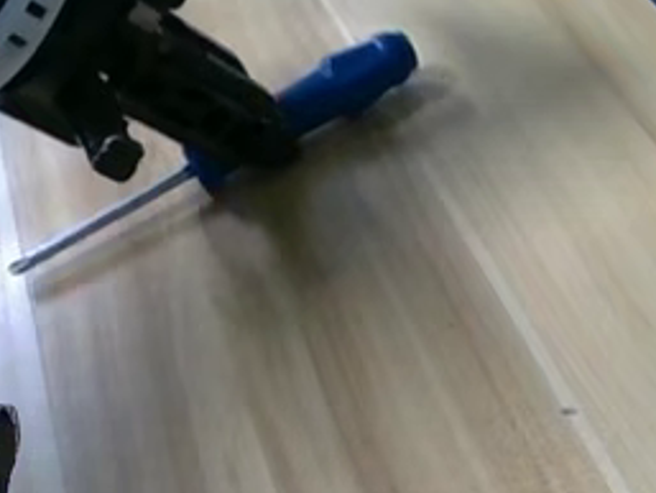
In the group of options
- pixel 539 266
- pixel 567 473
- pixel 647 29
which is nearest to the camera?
pixel 567 473

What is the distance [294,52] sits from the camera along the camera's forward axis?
393 millimetres

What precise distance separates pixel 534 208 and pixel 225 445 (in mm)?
120

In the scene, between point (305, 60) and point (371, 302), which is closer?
point (371, 302)

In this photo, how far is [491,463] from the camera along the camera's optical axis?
25.9 centimetres

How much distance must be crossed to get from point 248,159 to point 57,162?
81 mm

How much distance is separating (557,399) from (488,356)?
0.078 feet

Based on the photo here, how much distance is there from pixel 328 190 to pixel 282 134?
0.082 ft

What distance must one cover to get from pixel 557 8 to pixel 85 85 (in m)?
0.175

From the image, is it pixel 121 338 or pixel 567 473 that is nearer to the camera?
pixel 567 473

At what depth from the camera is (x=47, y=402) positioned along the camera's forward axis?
0.300 metres

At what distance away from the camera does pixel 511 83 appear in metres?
0.357

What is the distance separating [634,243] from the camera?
0.300m

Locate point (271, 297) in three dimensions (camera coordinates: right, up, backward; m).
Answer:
(-0.018, -0.016, -0.313)

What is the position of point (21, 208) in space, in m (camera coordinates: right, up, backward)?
(-0.111, 0.014, -0.362)

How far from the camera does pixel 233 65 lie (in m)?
0.338

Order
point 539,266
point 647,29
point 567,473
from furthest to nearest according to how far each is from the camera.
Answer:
point 647,29, point 539,266, point 567,473

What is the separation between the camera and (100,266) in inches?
13.18

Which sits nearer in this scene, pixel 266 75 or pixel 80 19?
pixel 80 19

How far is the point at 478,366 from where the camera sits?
0.281 metres

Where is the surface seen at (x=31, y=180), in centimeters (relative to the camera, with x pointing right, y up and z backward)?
(-11.0, 2.4, -37.2)

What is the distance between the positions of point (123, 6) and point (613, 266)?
0.161 meters

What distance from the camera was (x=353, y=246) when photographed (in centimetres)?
32.1
